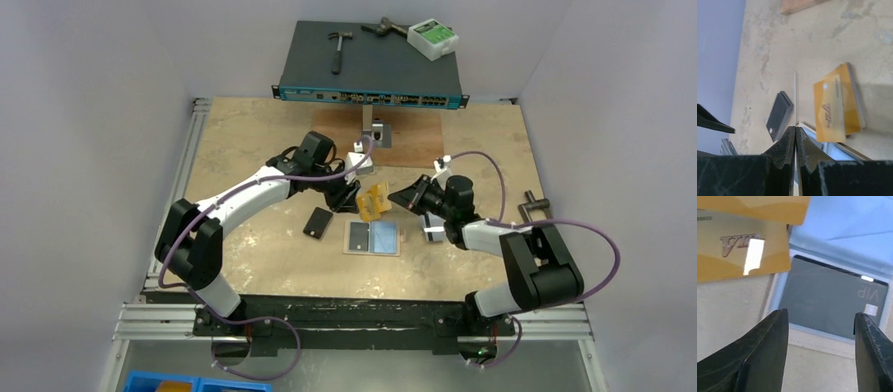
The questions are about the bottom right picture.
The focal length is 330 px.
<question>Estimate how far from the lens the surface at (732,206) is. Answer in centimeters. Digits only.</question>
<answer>19.5</answer>
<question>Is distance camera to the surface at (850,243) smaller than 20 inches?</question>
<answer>yes</answer>
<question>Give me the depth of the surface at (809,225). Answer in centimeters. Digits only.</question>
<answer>26.6</answer>
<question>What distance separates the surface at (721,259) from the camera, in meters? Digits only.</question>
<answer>0.256</answer>
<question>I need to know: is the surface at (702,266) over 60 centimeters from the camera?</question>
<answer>no</answer>
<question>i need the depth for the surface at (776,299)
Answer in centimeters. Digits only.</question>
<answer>26.7</answer>
